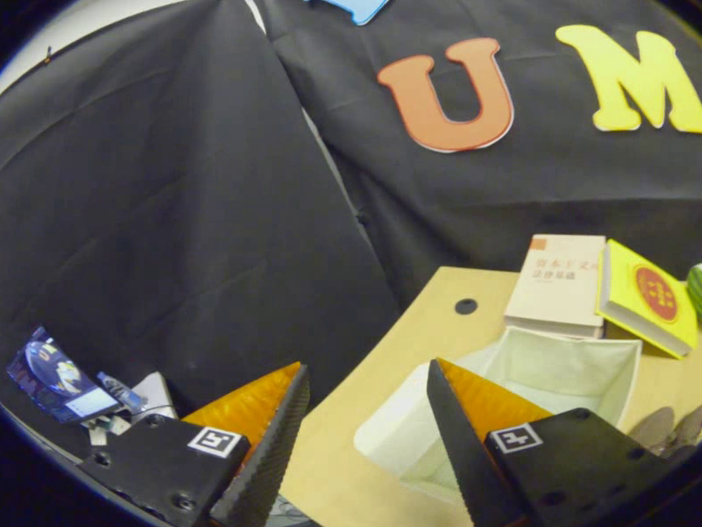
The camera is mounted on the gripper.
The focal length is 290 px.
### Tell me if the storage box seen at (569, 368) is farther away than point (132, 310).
no

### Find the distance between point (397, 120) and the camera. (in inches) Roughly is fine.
28

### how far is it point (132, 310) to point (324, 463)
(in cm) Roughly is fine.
70

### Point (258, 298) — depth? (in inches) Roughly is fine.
33

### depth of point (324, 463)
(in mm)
386

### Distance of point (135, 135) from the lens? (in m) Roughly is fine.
0.57

